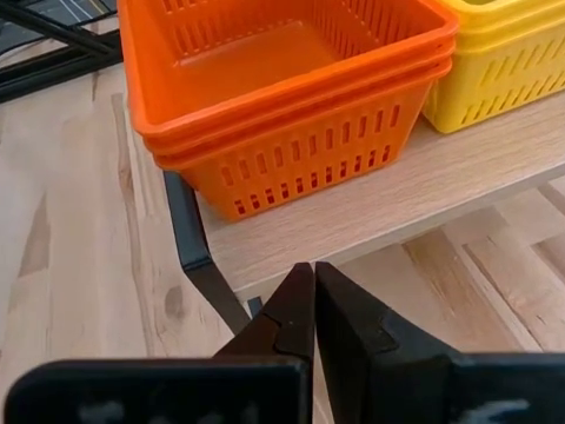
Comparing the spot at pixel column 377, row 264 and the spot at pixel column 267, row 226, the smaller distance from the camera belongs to the spot at pixel column 267, row 226.
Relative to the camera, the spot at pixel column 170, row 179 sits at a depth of sixteen centimetres.
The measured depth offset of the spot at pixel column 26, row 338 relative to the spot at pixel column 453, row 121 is fifteen centimetres.
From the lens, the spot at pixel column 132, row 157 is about forty-six centimetres away.
